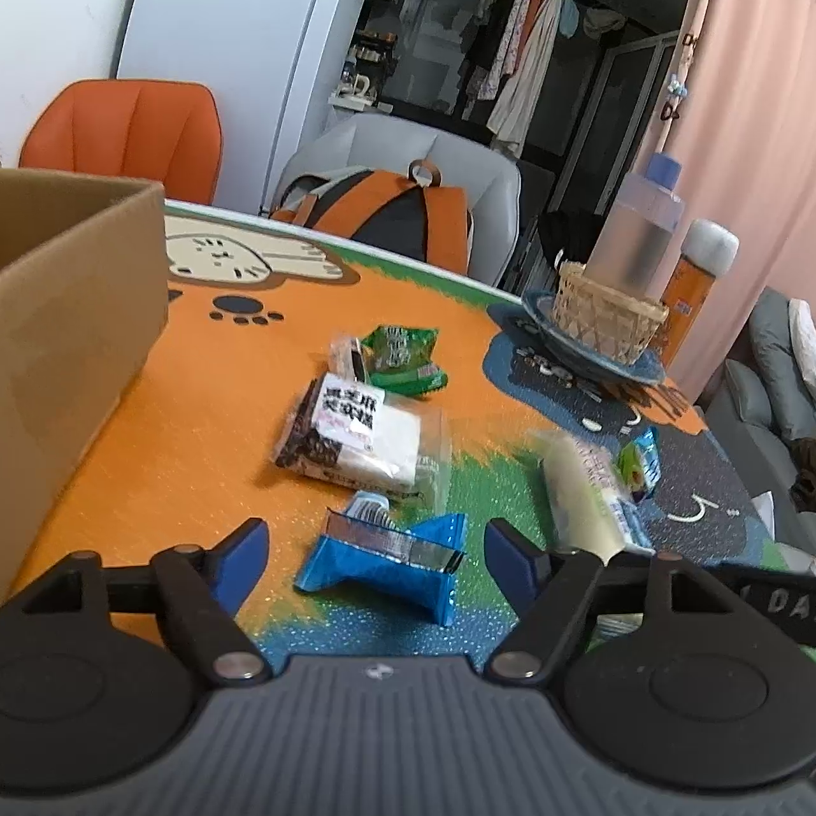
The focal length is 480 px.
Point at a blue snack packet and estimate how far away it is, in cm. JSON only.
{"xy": [412, 565], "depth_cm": 15.7}
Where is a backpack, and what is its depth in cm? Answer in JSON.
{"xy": [390, 211], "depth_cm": 74.6}
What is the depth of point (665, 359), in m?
0.449
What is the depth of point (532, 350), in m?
0.412
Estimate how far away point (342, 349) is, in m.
0.276
